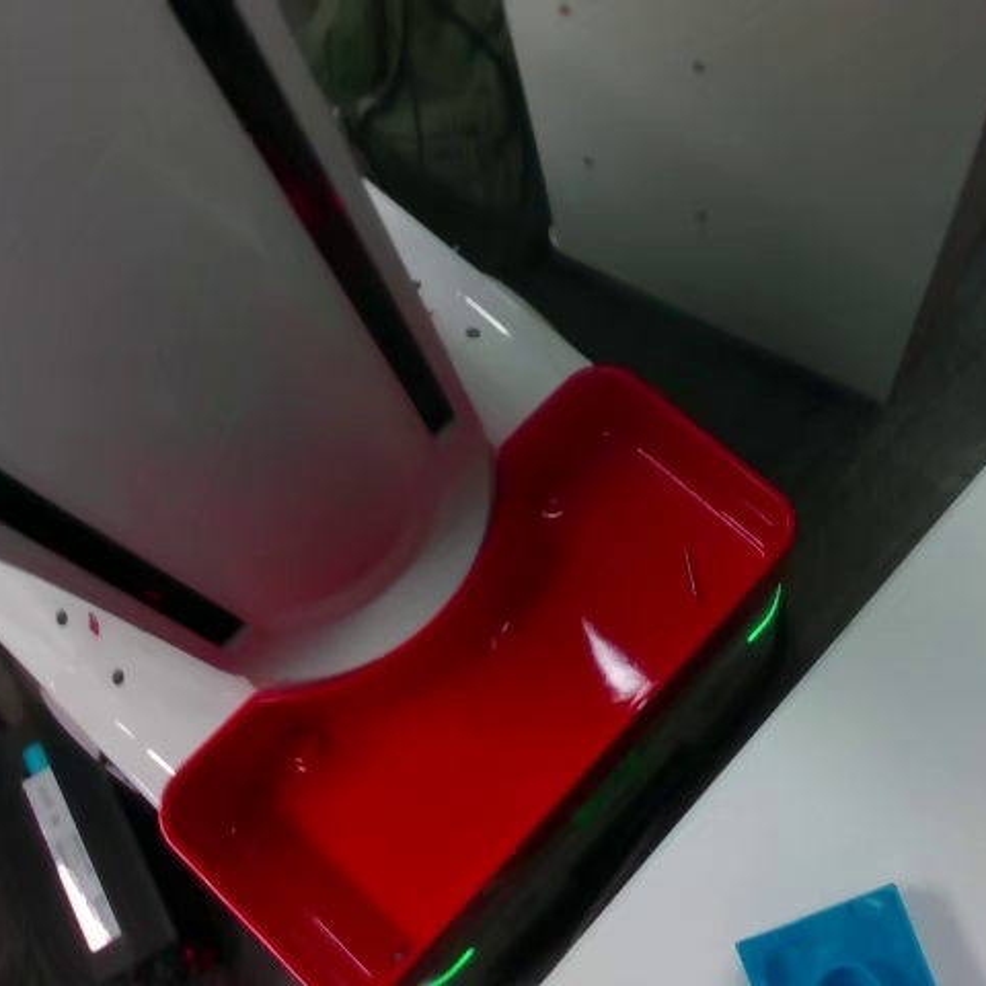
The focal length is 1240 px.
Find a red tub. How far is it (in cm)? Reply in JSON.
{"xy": [524, 678], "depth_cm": 74.2}
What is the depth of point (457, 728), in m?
0.73
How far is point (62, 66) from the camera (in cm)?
34.7
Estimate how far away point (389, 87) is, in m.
1.17
